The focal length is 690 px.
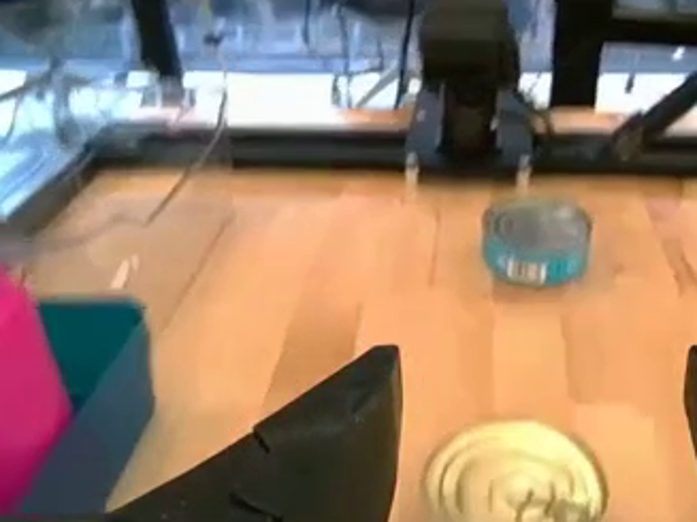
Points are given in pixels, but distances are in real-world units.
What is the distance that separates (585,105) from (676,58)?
15.5cm

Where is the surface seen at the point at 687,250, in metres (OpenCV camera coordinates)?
(0.287, -0.009, 0.547)

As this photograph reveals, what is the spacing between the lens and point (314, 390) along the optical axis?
90mm

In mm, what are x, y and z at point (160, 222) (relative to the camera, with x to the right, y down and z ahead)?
(-162, -34, 651)

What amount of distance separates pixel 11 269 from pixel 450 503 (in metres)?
0.432

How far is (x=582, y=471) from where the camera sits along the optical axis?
1.051ft

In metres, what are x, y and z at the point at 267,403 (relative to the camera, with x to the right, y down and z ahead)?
(-0.048, 0.088, 0.443)

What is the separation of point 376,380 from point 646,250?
1.720ft

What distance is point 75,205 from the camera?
27.12 inches

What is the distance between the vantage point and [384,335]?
1.608ft

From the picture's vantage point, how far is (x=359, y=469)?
82mm

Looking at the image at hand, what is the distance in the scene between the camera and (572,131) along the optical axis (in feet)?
2.339

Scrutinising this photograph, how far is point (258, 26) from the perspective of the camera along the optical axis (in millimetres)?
3206

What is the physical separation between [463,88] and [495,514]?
1.450 feet

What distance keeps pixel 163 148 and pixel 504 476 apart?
0.548m

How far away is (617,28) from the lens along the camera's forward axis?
0.976m

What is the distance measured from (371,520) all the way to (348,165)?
0.643m

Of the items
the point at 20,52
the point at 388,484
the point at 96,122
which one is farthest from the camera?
the point at 20,52

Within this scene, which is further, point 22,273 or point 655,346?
point 22,273

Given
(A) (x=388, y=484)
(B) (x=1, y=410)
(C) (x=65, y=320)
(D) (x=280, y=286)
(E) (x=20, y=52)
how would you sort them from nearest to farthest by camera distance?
1. (A) (x=388, y=484)
2. (B) (x=1, y=410)
3. (C) (x=65, y=320)
4. (D) (x=280, y=286)
5. (E) (x=20, y=52)

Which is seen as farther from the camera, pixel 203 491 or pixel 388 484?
pixel 388 484

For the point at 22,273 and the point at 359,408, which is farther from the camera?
the point at 22,273

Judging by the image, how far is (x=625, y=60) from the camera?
3.364 feet
